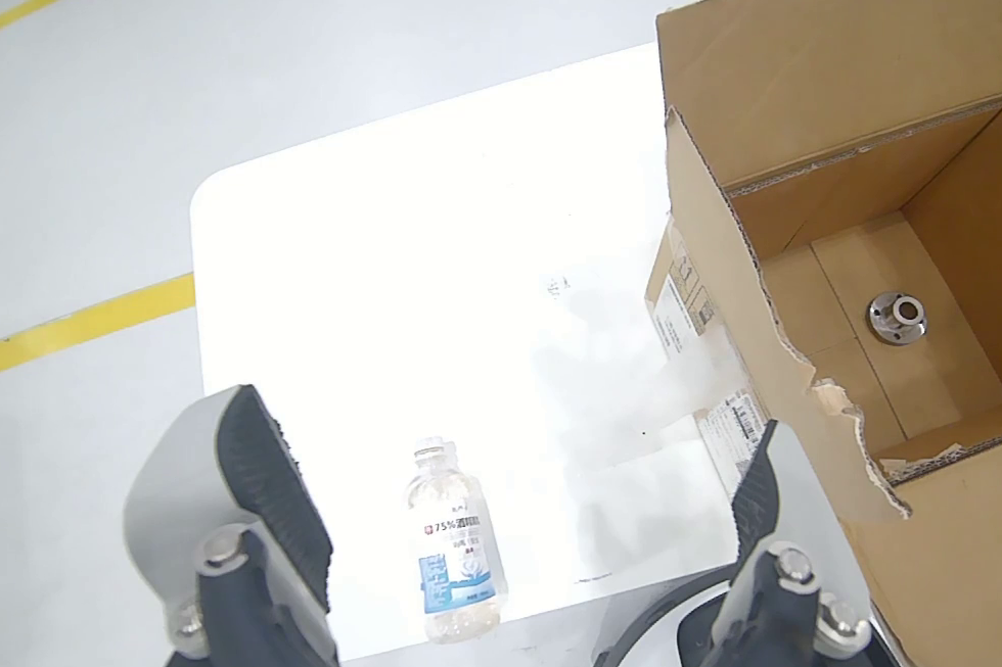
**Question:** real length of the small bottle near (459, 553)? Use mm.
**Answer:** 178 mm.

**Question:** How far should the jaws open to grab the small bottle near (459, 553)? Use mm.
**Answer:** 73 mm.

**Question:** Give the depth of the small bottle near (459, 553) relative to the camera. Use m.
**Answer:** 0.423 m.

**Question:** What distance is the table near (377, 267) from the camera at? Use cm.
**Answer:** 49.7 cm.

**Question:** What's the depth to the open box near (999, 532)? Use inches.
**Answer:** 9.8 in.

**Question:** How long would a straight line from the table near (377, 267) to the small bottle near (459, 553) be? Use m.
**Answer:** 0.295 m.

